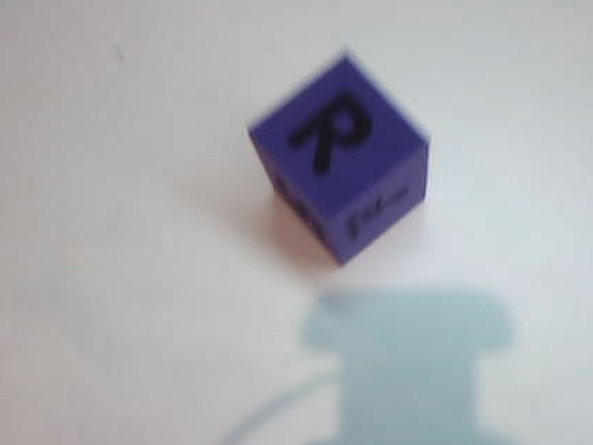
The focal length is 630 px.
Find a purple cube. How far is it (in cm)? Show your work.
Location: (341, 155)
Opposite edges: (294, 96), (396, 220)
Size in pixels = sqrt((396 - 294)^2 + (220 - 96)^2) = 161 px
Physical size ≈ 6.7 cm
Depth = focal length * physical size / size in pixels = 630 * 6.7 / 161 = 26.2 cm
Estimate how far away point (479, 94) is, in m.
0.302
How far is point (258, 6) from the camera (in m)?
0.317
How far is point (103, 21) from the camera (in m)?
0.319
